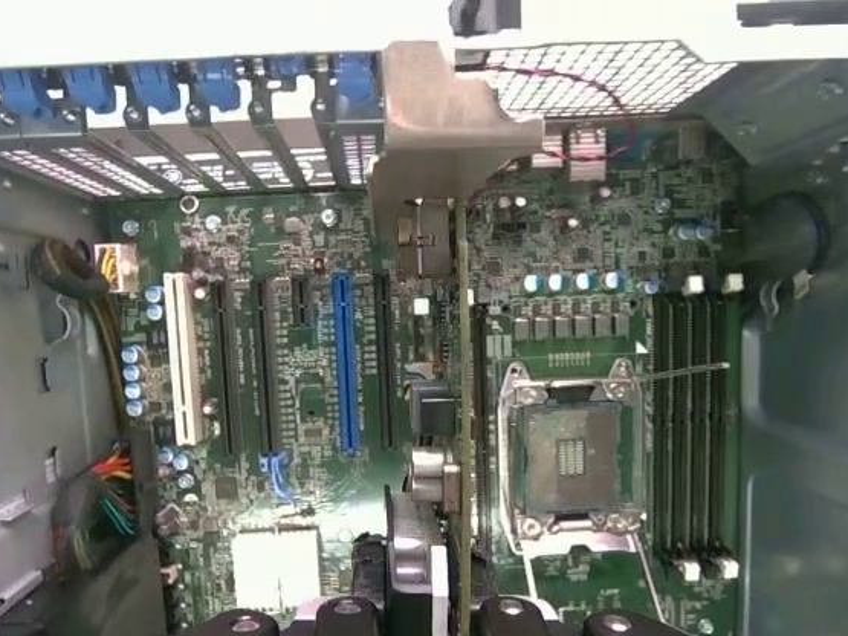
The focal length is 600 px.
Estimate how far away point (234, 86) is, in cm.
18.4
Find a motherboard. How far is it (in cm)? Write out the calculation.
Location: (284, 344)
Edge pixels: (127, 396), (737, 400)
Apparent span = sqrt((737 - 127)^2 + (400 - 396)^2) = 610 px
Physical span: about 31.6 cm
Depth = focal length * physical span / apparent span = 600 * 31.6 / 610 = 31.1 cm
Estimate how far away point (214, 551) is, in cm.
31.8
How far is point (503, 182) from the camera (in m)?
0.303
